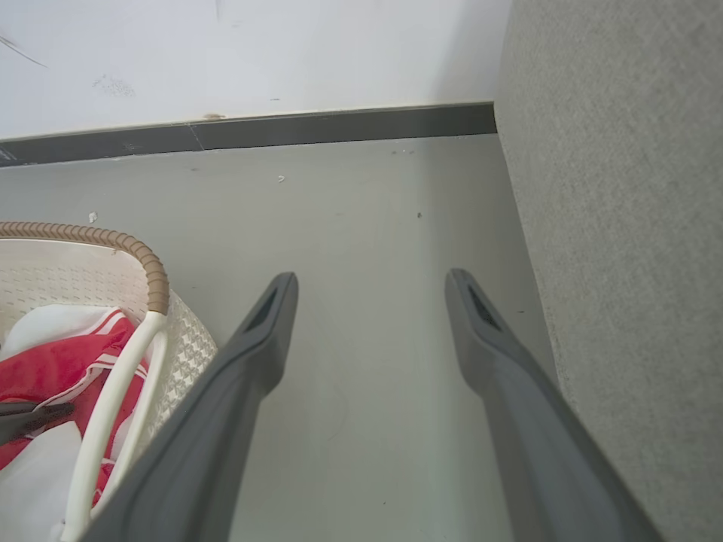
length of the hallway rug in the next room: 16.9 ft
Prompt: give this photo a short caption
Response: gripper over a bare grey floor

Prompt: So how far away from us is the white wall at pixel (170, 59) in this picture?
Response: 40.6 centimeters

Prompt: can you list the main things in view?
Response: basket with red and white fabric, grey fabric surface, floor, wall, gripper jaws

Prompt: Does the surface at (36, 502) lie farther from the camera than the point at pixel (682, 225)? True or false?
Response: true

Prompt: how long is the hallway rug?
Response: 16.9 ft

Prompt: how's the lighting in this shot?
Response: it's fairly soft and even, with no harsh shadows.

